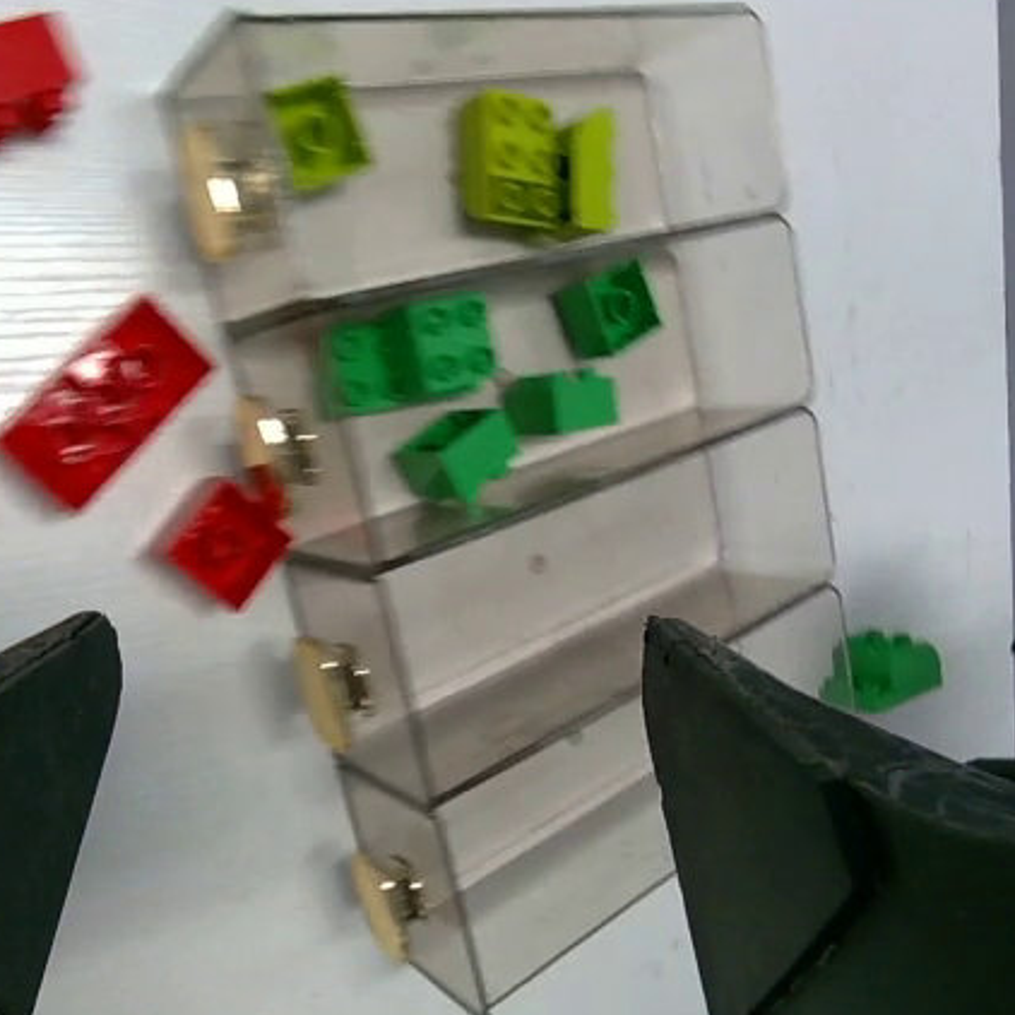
<question>With pixel x increasing to the right, is the image centre's x minus the small green studded plastic brick at (313,114)'s x-coordinate negative or positive?</question>
<answer>positive</answer>
<question>To help a person at the camera spot the small green studded plastic brick at (313,114), should I tell them it's right or left of the yellow-green lego at (511,143)?</question>
<answer>left</answer>
